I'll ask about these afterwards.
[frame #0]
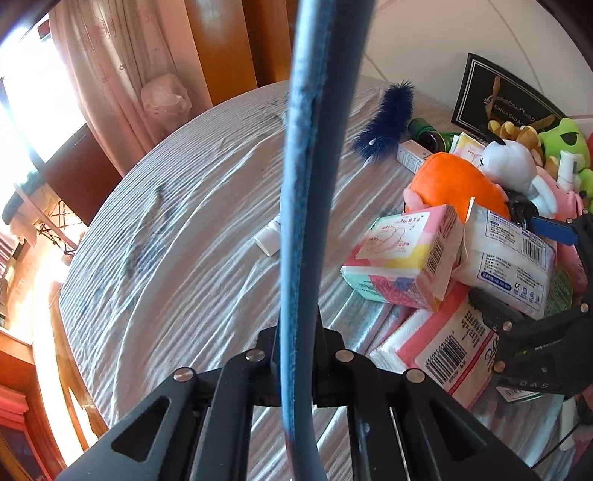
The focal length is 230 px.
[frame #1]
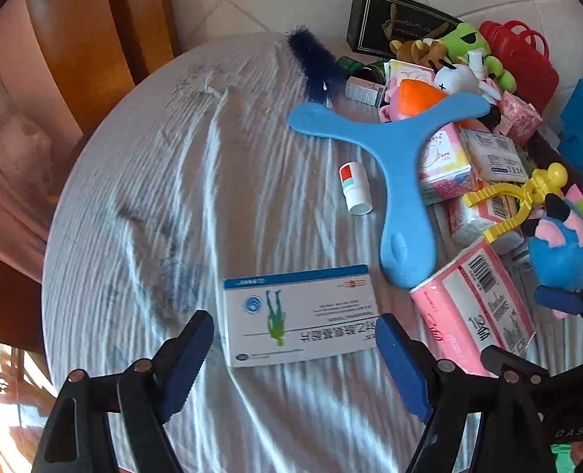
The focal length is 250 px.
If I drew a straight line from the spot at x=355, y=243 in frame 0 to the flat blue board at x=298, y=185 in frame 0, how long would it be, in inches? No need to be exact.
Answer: 8
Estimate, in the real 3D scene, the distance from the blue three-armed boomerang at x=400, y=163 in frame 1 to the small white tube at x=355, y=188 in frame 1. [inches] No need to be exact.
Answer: 2
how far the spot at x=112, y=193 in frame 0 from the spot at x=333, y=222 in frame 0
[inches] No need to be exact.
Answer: 16
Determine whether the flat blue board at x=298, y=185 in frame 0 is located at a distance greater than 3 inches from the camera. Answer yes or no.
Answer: no
